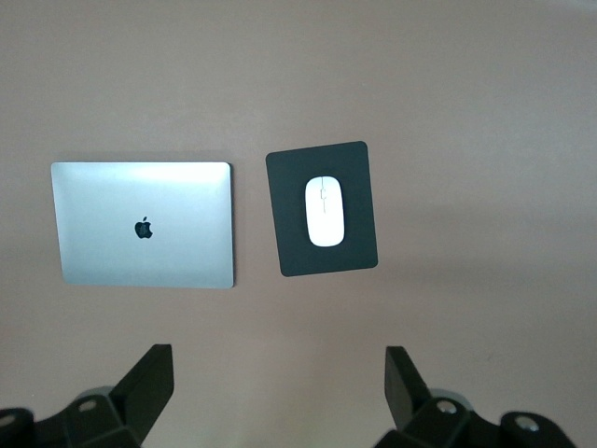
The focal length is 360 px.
Q: From where this photo was taken, how far away is pixel x=484, y=404?
[A] 26.7 cm
[B] 41.2 cm
[C] 63.8 cm
A: C
Q: What's the 3D distance pixel x=461, y=174 to pixel x=29, y=246?
[A] 107.5 cm
[B] 74.6 cm
[C] 154.9 cm
A: B
Q: From the viewpoint of this shot, is pixel x=29, y=246 under 30 cm away?
[A] Yes
[B] No
A: B
Q: Tell me how far into the scene pixel x=46, y=209 sits, measured from the camera.
[A] 61.8 cm
[B] 41.6 cm
A: A
Q: Depth to pixel x=461, y=174, please.
[A] 121.5 cm
[B] 57.7 cm
A: B
